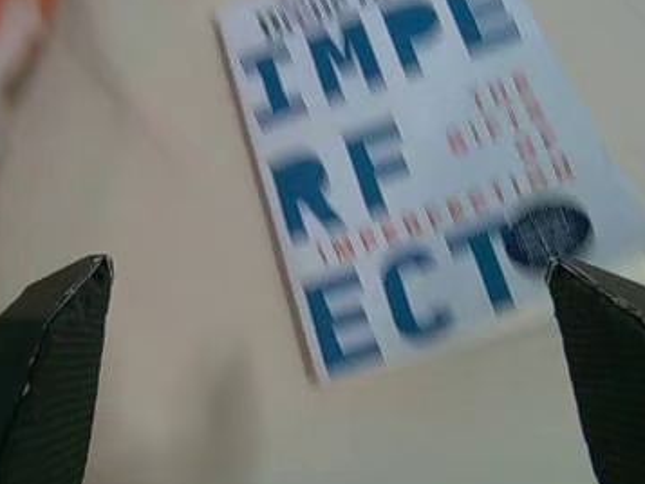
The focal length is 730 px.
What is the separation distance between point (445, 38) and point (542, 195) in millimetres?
91

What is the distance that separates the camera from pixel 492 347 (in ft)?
1.070

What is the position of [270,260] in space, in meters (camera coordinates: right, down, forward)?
(-0.025, 0.008, 0.341)

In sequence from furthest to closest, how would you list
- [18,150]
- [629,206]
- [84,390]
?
[18,150] → [629,206] → [84,390]

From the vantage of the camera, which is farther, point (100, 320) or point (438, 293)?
point (438, 293)

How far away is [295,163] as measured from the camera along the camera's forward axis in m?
0.343

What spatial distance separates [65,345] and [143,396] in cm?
24.7

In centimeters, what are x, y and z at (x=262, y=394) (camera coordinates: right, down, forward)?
(-2.7, 6.6, 32.3)

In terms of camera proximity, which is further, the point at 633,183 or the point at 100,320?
the point at 633,183

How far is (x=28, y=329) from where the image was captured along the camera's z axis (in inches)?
3.20

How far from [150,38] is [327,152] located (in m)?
0.124

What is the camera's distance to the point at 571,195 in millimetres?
306

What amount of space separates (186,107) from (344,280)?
0.125 meters

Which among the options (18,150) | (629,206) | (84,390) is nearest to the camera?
(84,390)

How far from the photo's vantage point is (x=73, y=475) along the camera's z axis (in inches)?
3.46

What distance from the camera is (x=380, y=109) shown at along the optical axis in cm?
34.1

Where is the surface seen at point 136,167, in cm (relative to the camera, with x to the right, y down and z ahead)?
(-9.3, -3.8, 35.9)

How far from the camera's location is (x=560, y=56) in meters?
0.372

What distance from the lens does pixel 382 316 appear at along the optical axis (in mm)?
314

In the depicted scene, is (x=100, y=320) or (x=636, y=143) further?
(x=636, y=143)

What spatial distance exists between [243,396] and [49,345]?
0.811 ft

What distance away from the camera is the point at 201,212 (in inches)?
13.76
